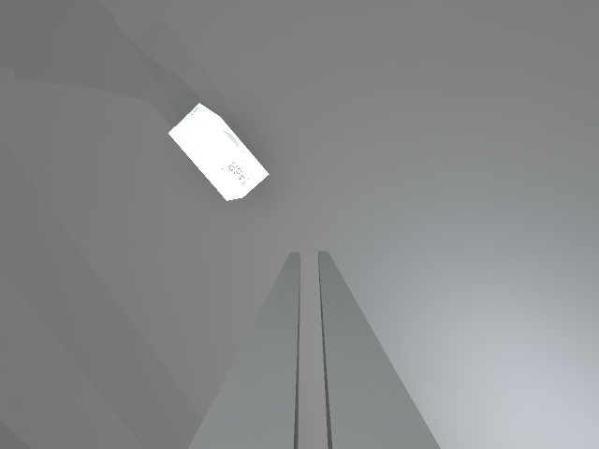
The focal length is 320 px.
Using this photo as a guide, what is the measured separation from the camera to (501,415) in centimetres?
28.4

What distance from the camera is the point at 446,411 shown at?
0.287 m

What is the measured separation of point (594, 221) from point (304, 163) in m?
0.238

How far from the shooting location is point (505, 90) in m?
0.249

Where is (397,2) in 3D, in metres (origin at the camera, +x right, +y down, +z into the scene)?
(0.075, -0.170, 0.246)

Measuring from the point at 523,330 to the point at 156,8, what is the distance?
1.325ft

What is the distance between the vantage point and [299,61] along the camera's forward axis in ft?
0.840

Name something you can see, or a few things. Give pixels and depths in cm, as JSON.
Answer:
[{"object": "box", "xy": [218, 152], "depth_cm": 22.3}]

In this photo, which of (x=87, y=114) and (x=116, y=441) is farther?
(x=116, y=441)

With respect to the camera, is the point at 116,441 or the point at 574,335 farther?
the point at 116,441

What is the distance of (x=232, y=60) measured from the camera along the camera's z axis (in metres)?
0.259

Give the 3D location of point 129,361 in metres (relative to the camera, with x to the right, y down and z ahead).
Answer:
(-0.159, 0.128, 0.301)

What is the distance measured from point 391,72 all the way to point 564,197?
17.1 centimetres

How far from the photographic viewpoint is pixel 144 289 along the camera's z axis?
0.290m

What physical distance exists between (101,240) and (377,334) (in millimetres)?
259

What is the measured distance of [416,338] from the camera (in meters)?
0.280

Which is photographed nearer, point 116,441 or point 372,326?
point 372,326

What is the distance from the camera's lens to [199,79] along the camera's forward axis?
0.263m
